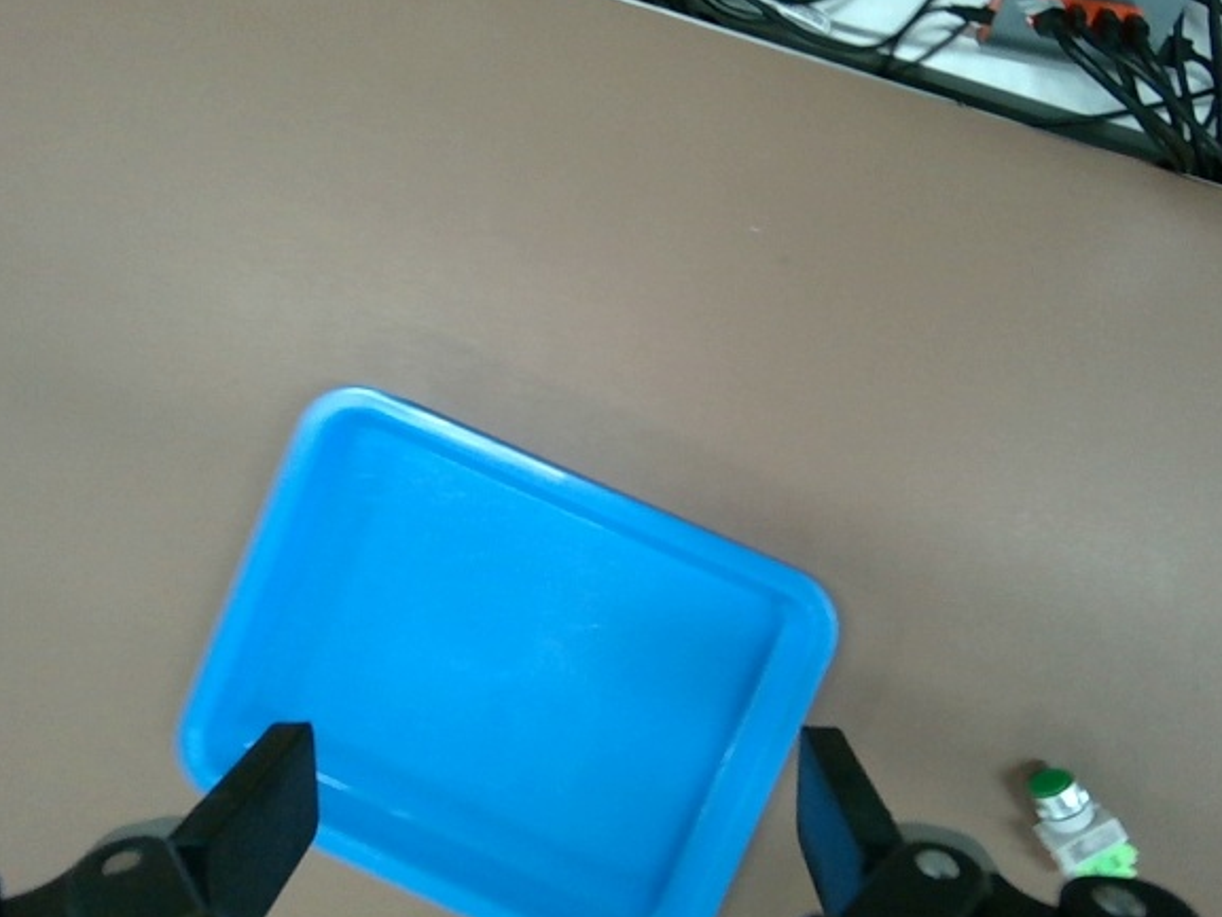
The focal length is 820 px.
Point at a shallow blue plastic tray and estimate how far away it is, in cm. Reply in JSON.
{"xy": [551, 680], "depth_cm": 50.0}
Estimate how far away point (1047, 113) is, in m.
0.48
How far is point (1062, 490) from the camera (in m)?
0.48
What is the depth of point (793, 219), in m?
0.49
